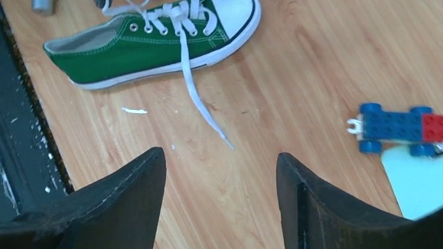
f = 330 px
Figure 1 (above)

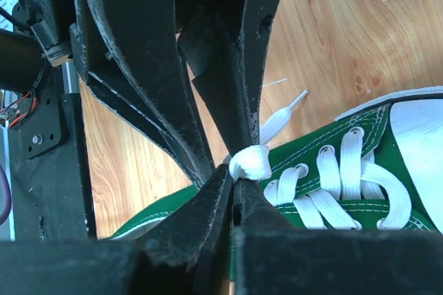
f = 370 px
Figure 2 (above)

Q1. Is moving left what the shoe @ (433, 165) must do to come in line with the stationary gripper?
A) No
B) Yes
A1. B) Yes

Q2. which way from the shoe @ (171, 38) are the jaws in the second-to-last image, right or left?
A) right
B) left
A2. A) right

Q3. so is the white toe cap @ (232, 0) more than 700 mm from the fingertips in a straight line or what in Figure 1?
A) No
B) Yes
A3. A) No

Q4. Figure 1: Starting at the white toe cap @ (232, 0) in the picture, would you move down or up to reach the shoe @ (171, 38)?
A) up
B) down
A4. B) down

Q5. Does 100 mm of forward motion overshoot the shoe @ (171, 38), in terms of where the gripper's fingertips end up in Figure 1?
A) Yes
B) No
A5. B) No

